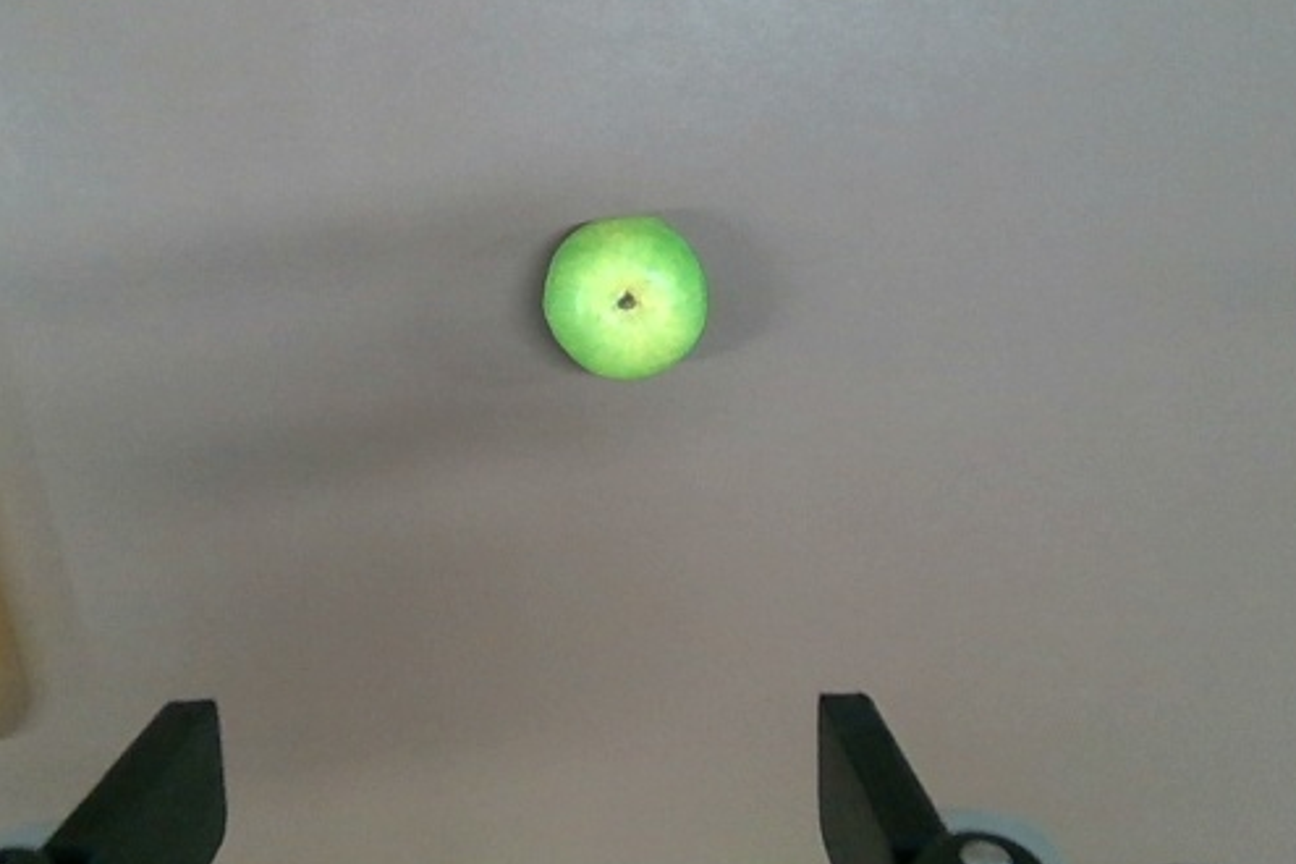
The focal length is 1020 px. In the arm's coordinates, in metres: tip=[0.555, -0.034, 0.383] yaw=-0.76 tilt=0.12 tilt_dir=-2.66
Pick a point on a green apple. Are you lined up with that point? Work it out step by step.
Green apple: at (624, 302)
Where the gripper would land: (584, 316)
Offset right in the image ≈ 0.019 m
Offset up in the image ≈ 0.007 m
Image right, in the arm's axes = (cos(yaw), sin(yaw)) = (cos(-0.76), sin(-0.76)) = (0.725, -0.689)
Image up, in the arm's axes = (-sin(yaw), cos(yaw)) = (0.689, 0.725)
Move = offset right × image right + offset up × image up = 0.019 × (0.725, -0.689) + 0.007 × (0.689, 0.725) = (0.019, -0.008) m
Goal = tip + move = (0.555, -0.034) + (0.019, -0.008) = (0.574, -0.042) m
Length of the move = √(0.019² + (-0.008)²) = 0.021 m
Lined up (within 0.02 m)? 0.021 ≥ 0.02, so no
